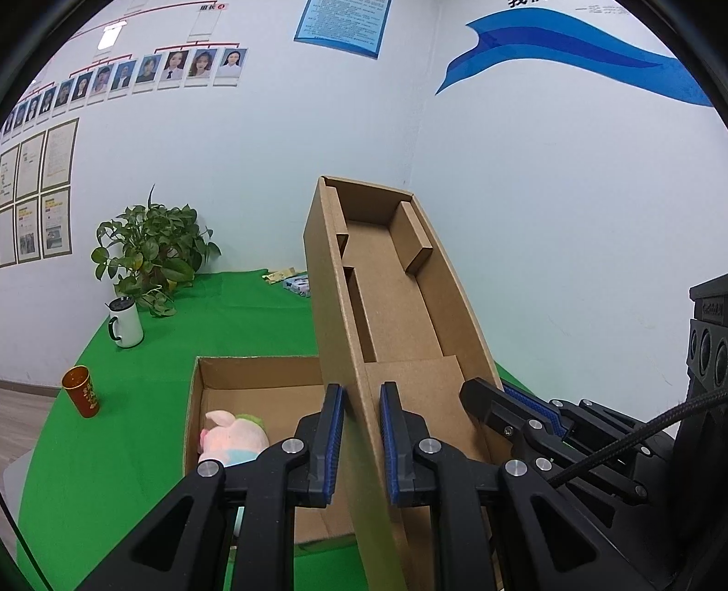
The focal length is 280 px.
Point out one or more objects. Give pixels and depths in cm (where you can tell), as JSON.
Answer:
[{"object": "long brown cardboard lid", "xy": [401, 292], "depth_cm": 20.9}, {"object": "white mug", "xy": [126, 321], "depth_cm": 61.4}, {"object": "orange cup", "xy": [80, 391]}, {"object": "open cardboard box", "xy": [253, 365], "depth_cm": 59.2}, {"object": "potted plant", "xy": [151, 256], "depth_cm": 85.3}, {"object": "pink plush pig", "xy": [229, 437], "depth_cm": 37.8}]

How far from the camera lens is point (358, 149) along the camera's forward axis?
1.304 meters

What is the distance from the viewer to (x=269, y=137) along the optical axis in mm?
1120

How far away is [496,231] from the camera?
901 mm

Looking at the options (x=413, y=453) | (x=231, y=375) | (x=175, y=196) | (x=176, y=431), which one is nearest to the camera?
(x=413, y=453)

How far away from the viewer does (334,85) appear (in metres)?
1.114

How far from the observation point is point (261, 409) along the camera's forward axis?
0.561m

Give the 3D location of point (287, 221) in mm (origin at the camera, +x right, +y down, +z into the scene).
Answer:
(-374, -365, 1325)

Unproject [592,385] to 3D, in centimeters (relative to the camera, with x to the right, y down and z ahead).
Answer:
(60.3, 22.8, 53.5)

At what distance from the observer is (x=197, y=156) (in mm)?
1012

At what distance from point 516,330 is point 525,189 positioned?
464mm

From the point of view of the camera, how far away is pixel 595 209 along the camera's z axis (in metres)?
0.544

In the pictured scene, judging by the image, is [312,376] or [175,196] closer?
[312,376]

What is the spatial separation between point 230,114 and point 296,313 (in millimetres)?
975

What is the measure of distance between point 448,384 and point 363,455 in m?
0.077

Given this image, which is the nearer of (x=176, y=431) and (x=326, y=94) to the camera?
(x=176, y=431)

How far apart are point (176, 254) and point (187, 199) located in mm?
299

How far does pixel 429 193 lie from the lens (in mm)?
1283
